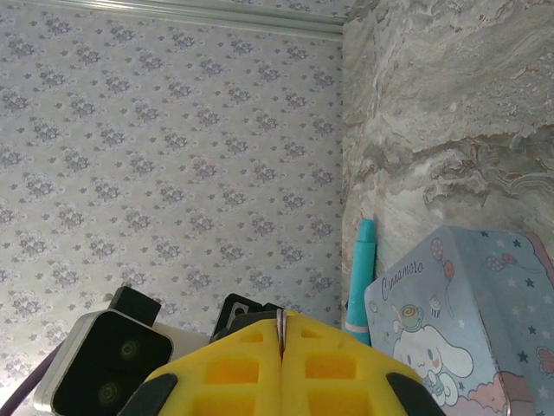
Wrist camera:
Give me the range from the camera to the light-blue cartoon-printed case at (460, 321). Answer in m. ~0.23 meters
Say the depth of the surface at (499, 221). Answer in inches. ~12 inches
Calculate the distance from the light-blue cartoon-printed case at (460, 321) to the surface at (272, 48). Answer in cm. ~71 centimeters
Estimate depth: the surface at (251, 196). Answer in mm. ~730 millimeters
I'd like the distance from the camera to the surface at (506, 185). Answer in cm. ~29 centimeters
